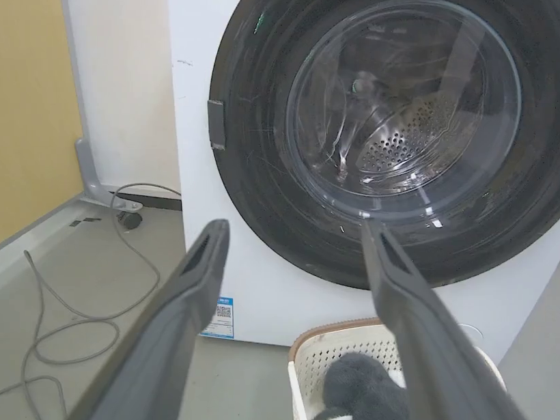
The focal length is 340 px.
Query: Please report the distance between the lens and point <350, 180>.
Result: The estimated depth of point <350, 180> from the camera is 53.6 centimetres.
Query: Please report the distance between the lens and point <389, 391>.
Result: The estimated depth of point <389, 391> from the camera is 50.3 centimetres.
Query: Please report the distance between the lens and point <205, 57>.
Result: The estimated depth of point <205, 57> from the camera is 43.4 centimetres.
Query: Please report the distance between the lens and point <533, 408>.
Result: The estimated depth of point <533, 408> from the camera is 59.2 centimetres.
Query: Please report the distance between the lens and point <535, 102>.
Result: The estimated depth of point <535, 102> from the camera is 38.3 centimetres.
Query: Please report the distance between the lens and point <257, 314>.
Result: The estimated depth of point <257, 314> from the camera is 64.2 centimetres.
